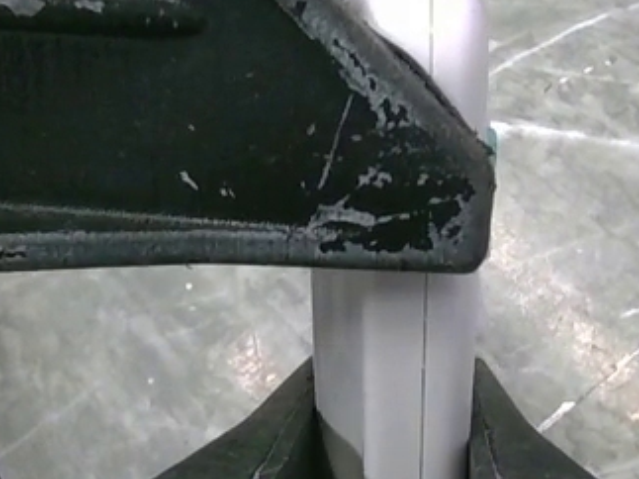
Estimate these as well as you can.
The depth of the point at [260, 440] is 10 centimeters.
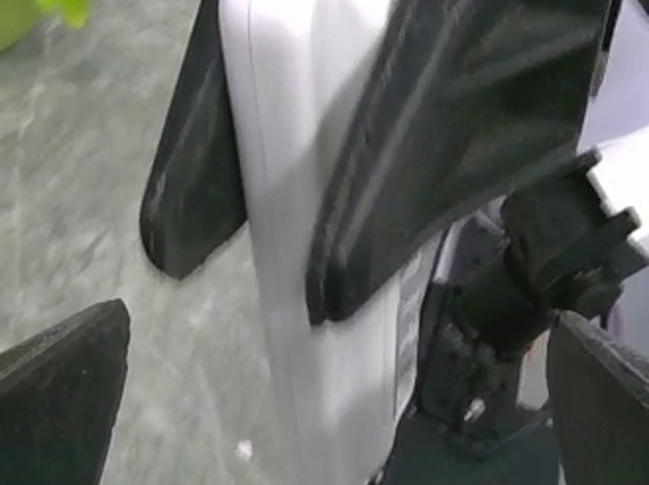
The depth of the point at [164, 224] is 11 centimeters.
